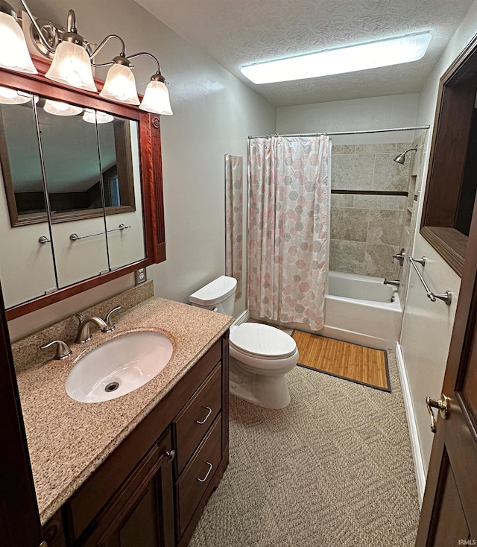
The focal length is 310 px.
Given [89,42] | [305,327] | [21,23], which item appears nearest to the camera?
[21,23]

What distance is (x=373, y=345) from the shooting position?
2.90 metres

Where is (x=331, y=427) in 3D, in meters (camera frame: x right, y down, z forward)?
(0.60, 1.00, 2.00)

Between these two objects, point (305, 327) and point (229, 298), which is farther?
point (305, 327)

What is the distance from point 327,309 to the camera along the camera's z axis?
9.94 ft

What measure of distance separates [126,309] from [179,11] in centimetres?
152

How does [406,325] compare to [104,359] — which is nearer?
[104,359]

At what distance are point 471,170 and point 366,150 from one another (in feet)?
5.18

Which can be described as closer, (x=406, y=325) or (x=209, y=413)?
(x=209, y=413)

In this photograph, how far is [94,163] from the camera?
4.42 feet

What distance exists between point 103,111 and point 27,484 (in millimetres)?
1377

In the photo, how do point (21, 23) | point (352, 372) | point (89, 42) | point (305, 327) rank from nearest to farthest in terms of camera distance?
point (21, 23)
point (89, 42)
point (352, 372)
point (305, 327)

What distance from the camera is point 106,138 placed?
139cm

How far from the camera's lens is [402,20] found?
1614 mm

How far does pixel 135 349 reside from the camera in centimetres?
140

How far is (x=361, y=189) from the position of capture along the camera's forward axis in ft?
11.0

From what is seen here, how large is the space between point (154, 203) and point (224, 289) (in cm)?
84

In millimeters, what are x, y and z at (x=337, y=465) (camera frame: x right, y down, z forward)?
(560, 1081, 1740)

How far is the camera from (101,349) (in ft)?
4.25

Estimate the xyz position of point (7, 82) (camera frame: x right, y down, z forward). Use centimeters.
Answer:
(-74, -61, 98)

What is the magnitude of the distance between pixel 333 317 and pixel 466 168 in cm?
165

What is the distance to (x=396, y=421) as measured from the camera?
80.0 inches

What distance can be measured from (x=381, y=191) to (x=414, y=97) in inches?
34.8
